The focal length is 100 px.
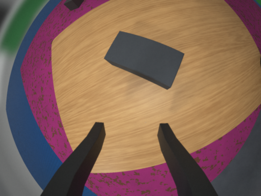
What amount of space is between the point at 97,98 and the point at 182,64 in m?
0.126

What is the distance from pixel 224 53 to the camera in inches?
3.86

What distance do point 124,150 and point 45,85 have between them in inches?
8.52

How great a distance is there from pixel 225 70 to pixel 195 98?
70mm

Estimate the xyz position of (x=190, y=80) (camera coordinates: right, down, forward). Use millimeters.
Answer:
(76, -22, 113)

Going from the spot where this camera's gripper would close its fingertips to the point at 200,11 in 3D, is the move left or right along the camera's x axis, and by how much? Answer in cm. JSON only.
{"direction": "right", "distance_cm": 12.5}

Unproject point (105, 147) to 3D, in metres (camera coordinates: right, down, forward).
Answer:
(-0.037, 0.073, 0.136)

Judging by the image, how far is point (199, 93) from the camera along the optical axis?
11.0 centimetres

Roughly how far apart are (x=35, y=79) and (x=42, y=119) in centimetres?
11.4

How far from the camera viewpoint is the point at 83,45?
0.149 m

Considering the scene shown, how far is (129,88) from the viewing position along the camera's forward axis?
130 millimetres

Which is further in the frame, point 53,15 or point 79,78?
point 53,15

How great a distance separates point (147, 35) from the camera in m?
0.125

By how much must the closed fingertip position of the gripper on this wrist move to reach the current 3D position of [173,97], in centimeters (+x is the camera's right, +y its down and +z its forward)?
(5.2, -3.3, 1.8)

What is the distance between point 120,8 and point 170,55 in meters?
0.141

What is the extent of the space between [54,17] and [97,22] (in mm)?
232

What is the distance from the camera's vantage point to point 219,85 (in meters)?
0.102

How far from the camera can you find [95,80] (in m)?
0.141

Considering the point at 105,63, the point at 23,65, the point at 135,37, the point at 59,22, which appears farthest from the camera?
the point at 23,65

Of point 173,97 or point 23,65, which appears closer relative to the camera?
point 173,97

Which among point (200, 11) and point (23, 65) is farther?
point (23, 65)

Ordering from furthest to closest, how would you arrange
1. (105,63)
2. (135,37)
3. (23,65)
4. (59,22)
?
1. (23,65)
2. (59,22)
3. (105,63)
4. (135,37)

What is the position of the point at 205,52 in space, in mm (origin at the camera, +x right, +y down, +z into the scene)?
(106, -65, 107)

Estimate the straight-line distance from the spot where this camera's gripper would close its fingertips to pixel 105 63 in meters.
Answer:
0.099

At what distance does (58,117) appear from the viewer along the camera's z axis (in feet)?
0.529

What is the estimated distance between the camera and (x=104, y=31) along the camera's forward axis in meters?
0.140
